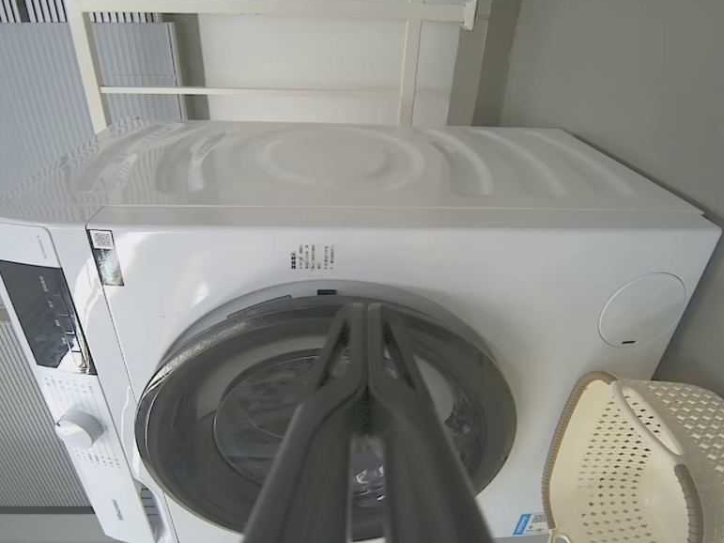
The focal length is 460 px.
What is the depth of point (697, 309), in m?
0.546
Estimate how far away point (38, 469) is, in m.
1.958
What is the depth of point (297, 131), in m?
0.725
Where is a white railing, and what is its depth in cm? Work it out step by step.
Position in the image: (84, 5)
Edge pixels: (67, 18), (475, 9)
Apparent size = sqrt((475 - 67)^2 + (18 - 9)^2) = 408 px
Physical size: about 94.9 cm
Depth = focal length * physical size / apparent size = 460 * 94.9 / 408 = 107.0 cm
